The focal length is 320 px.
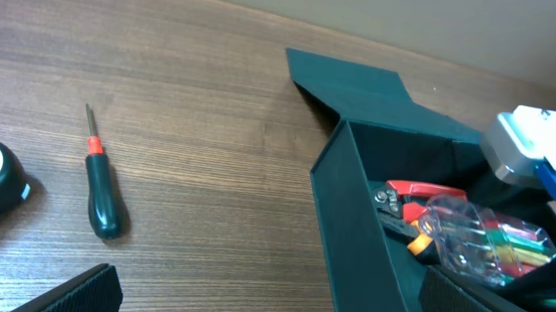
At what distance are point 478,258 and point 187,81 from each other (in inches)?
13.51

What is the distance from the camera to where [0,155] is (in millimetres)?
212

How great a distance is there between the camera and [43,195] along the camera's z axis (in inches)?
9.52

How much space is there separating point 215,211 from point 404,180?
0.211 m

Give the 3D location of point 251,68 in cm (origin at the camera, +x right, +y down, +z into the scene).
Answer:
(-3.6, -11.7, 43.4)

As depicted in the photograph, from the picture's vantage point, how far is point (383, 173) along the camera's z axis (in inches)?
13.70

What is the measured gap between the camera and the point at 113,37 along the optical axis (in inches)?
15.47

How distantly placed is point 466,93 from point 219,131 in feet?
1.553

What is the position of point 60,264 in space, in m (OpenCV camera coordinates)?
(-0.149, 0.074, 0.214)

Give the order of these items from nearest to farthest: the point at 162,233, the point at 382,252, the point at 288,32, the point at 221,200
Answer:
the point at 382,252
the point at 162,233
the point at 221,200
the point at 288,32

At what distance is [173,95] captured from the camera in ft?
1.168

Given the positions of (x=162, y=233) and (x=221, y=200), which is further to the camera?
(x=221, y=200)

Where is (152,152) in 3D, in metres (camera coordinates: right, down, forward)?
(-0.117, -0.003, 0.298)

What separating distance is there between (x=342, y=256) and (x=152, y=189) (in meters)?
0.168

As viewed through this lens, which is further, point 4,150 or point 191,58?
point 191,58

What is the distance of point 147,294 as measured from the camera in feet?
0.716

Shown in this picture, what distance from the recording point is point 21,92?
299 millimetres

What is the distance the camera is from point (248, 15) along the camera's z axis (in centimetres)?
52.9

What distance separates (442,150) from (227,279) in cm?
24.5

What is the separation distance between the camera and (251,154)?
333 millimetres

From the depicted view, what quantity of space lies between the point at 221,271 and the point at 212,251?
0.018 metres

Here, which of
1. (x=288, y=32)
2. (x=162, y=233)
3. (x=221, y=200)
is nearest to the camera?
(x=162, y=233)

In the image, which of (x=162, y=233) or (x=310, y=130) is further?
(x=310, y=130)
